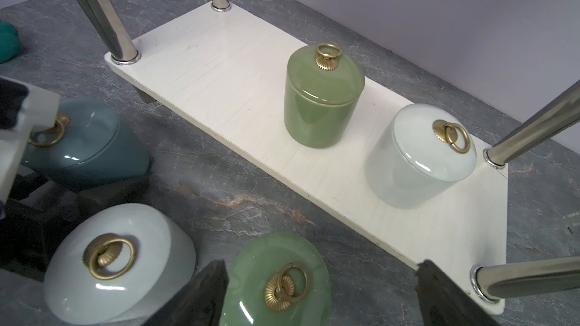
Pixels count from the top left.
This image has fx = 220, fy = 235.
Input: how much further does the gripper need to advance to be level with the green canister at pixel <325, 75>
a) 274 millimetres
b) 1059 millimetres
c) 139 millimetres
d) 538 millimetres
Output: c
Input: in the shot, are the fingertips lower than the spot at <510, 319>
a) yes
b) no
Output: b
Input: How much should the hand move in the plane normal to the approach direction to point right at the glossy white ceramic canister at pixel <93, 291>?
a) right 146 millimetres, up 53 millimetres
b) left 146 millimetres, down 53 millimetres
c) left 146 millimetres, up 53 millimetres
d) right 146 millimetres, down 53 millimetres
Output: b
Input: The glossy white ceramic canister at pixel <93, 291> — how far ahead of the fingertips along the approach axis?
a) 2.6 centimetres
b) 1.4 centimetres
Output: a
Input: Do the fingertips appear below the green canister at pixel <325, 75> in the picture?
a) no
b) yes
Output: b
